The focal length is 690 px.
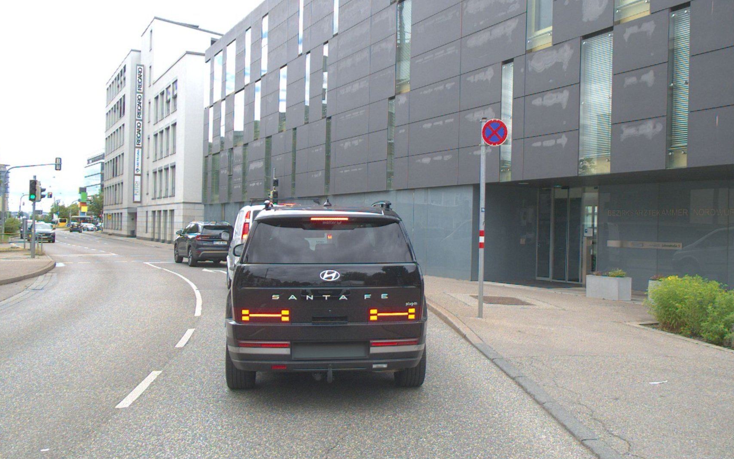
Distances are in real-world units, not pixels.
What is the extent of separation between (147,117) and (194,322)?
207ft

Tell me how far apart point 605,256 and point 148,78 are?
197 feet

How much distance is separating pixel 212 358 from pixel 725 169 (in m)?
11.6

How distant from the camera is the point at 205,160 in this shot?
48.2 m

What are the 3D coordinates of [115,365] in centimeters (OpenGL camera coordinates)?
(-283, -146, -775)

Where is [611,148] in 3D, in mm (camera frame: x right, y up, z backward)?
(5641, 1788, -16047)

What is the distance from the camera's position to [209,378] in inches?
278

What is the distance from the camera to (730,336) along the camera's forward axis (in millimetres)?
9591

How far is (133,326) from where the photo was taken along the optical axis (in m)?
10.7

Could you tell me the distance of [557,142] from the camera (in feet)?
57.3

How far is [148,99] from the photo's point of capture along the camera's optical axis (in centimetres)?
6944

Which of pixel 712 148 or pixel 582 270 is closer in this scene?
pixel 712 148

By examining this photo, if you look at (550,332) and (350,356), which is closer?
(350,356)

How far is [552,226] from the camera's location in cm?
2124

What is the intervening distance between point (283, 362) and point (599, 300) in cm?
1096

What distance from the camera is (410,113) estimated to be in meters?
23.7

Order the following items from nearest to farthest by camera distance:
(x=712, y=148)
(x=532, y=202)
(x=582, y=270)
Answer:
(x=712, y=148), (x=582, y=270), (x=532, y=202)

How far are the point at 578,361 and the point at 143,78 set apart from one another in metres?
70.2

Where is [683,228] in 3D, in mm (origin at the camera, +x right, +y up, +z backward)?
(8075, 16, -17776)

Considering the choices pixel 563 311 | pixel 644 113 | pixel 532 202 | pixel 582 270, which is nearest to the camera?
pixel 563 311

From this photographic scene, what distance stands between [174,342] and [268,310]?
4161 millimetres

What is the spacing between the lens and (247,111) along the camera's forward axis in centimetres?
4022

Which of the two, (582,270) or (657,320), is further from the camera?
(582,270)
